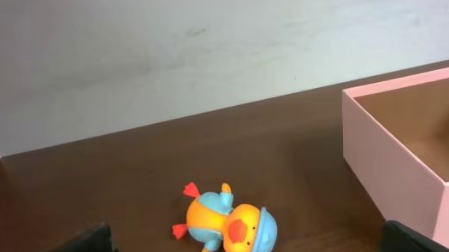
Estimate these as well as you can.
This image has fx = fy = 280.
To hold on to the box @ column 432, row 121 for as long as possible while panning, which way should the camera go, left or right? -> Right
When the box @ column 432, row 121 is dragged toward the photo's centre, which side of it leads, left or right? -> Left
